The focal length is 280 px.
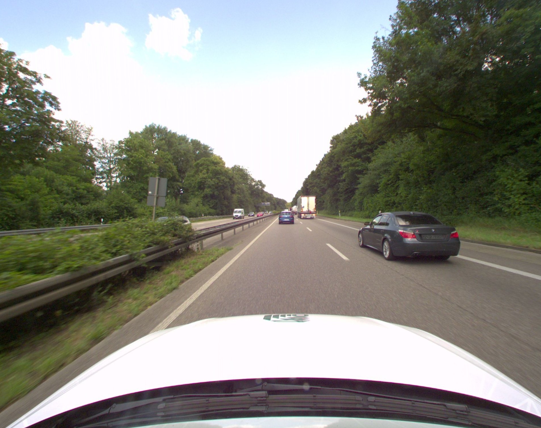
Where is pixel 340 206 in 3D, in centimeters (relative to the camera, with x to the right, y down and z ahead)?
(1443, -153, 5556)

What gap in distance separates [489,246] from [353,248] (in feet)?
17.1

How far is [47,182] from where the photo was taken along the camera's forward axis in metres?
39.3

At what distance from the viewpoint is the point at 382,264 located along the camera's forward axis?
7.43m

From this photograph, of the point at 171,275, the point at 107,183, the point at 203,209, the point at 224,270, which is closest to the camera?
the point at 171,275

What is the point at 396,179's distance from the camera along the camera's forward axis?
28.7 metres

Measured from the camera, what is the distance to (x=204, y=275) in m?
6.66

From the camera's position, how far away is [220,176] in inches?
2802

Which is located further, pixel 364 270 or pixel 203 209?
pixel 203 209

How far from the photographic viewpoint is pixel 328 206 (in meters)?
78.8

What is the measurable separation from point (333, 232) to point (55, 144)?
78.0 ft

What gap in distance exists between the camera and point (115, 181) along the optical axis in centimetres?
6370

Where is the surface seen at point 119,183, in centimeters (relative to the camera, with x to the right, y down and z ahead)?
(-3030, -603, 5735)

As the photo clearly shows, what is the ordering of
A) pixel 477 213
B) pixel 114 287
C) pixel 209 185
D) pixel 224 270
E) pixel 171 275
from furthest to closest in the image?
1. pixel 209 185
2. pixel 477 213
3. pixel 224 270
4. pixel 171 275
5. pixel 114 287

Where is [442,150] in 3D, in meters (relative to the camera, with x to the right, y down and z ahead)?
(14.47, -5.25, 22.48)

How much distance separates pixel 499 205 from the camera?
1418cm

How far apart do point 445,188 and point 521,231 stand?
7638mm

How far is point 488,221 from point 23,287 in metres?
18.6

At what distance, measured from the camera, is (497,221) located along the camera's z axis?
13.9 metres

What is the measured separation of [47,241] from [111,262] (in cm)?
100

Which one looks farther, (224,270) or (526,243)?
(526,243)

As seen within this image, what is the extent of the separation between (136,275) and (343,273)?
506 centimetres

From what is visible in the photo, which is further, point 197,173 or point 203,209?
point 197,173
